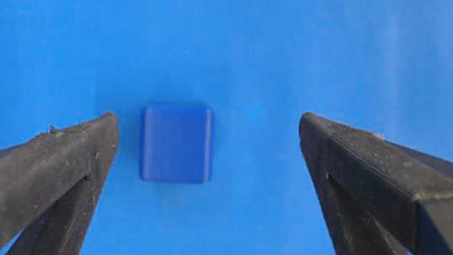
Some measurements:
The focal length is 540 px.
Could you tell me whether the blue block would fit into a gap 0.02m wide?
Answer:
nope
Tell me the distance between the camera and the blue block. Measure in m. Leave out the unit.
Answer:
0.289
